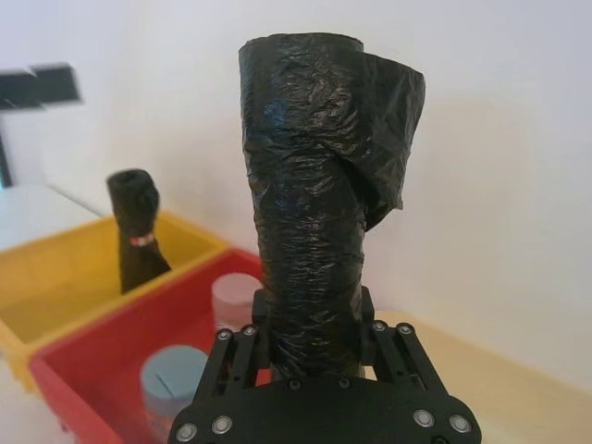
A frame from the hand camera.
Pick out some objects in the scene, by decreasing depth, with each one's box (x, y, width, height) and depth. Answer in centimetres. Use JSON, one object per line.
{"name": "yellow plastic bin", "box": [0, 212, 228, 179], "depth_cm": 44.8}
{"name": "pink-lidded jar", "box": [212, 273, 51, 58], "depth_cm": 35.5}
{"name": "red plastic bin", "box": [30, 250, 231, 194], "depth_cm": 32.4}
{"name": "blue-lidded jar", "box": [141, 345, 66, 98], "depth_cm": 25.9}

